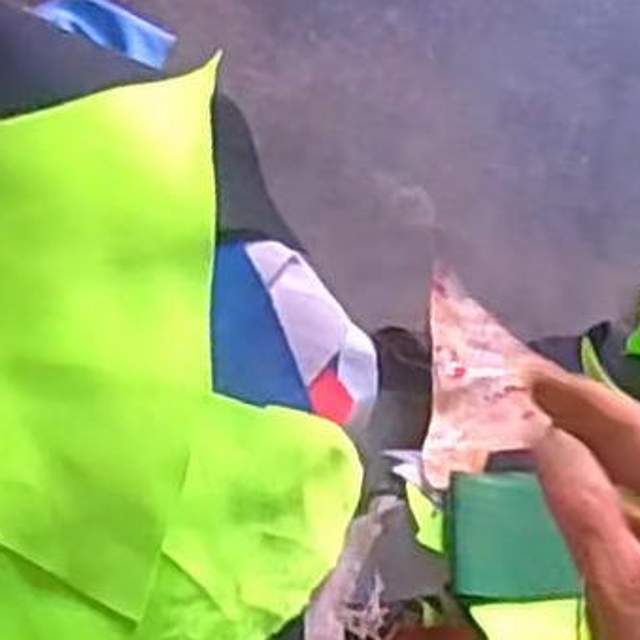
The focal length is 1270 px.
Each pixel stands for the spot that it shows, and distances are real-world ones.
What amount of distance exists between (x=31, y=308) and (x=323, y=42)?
0.584 m

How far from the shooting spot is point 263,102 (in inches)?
35.76

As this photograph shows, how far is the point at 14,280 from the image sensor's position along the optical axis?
40.0cm

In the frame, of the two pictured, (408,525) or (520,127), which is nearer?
(408,525)

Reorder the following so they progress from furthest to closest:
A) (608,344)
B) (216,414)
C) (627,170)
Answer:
(627,170)
(608,344)
(216,414)

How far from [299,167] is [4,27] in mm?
447

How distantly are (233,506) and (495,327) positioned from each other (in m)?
0.503

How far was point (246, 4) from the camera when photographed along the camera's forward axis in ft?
3.091

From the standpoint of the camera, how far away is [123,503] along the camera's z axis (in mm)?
382

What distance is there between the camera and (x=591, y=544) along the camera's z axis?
1.318ft

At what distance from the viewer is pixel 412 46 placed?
3.104ft

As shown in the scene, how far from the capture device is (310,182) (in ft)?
2.945

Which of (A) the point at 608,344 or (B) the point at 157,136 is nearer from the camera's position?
(B) the point at 157,136

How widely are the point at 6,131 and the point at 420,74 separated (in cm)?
56.8

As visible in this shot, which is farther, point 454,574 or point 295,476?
point 454,574

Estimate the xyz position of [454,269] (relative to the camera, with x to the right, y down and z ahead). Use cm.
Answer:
(9.3, -3.6, 89.4)

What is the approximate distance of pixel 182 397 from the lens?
39.5 cm

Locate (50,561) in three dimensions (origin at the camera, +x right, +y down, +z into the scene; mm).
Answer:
(-80, 71, 377)

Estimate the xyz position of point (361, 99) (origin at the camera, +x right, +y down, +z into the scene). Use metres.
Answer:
(0.030, -0.161, 0.925)

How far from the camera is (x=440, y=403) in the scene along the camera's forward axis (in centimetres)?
81.9

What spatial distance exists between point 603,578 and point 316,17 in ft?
2.082

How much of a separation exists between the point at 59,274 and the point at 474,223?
543mm

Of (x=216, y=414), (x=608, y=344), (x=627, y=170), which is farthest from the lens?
(x=627, y=170)
